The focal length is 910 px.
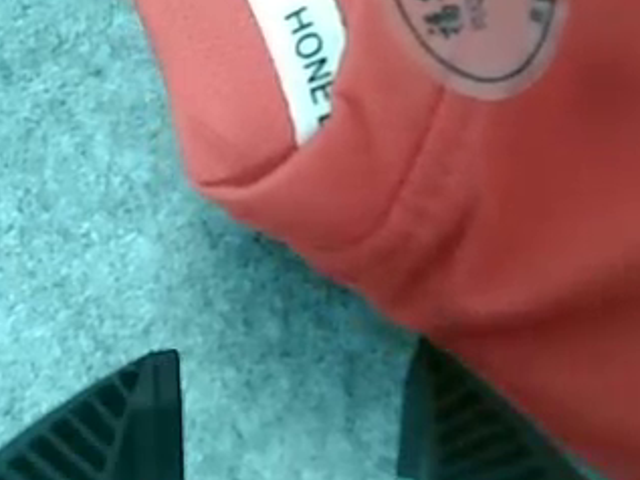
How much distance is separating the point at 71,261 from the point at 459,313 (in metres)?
0.069

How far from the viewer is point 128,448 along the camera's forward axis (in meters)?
0.112

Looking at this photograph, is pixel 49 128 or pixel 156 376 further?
pixel 49 128

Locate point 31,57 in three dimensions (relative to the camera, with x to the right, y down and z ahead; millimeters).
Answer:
(-51, -32, 157)

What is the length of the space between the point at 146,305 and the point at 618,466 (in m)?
0.076

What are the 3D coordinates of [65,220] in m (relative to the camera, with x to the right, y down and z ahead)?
(-0.044, -0.003, 0.155)

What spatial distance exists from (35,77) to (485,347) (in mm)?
90

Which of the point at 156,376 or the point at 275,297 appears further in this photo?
the point at 275,297

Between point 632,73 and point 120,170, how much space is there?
0.082 m

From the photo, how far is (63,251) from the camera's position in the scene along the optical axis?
155 mm

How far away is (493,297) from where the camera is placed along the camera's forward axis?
0.403 ft

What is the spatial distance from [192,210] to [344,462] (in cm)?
4.8

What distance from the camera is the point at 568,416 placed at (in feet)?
0.419

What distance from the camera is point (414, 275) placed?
4.82 inches

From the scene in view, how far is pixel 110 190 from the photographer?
0.154m

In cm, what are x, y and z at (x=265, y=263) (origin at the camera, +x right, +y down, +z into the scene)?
(-0.9, 0.4, 15.0)

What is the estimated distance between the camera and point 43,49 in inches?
6.18

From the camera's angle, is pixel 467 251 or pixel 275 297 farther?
pixel 275 297

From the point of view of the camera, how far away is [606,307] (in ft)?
0.402

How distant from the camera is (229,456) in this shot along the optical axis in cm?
15.0

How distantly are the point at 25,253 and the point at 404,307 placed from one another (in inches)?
2.76
